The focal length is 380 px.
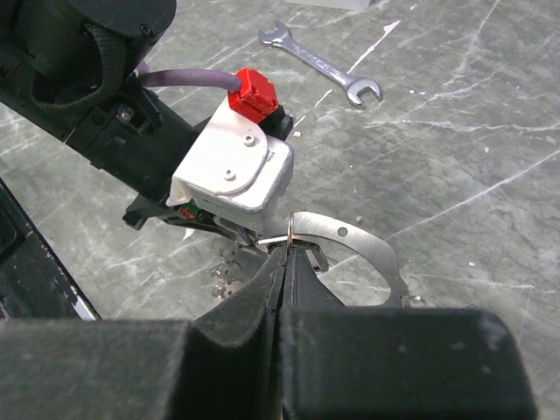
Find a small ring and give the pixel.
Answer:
[290,229]

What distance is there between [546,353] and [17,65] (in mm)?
370

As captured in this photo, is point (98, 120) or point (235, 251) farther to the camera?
point (235, 251)

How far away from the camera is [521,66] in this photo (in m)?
0.350

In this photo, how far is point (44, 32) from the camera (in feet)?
0.538

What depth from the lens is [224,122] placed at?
0.183m

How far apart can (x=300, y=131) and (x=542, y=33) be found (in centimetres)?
26.1

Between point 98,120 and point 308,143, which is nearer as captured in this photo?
point 98,120

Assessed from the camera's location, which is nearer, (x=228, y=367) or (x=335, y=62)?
(x=228, y=367)

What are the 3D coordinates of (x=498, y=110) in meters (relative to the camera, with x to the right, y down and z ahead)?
(0.204, -0.093, 0.339)

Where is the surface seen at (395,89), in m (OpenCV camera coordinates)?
(0.117, -0.122, 0.375)

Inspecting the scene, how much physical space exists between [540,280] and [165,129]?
0.954 feet

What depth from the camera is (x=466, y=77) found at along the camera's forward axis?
1.183 feet

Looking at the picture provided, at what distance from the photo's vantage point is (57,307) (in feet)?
1.232

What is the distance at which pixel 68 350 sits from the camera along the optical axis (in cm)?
3.3

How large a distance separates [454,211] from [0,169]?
508mm

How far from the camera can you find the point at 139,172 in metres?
0.233

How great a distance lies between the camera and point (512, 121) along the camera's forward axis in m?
0.332
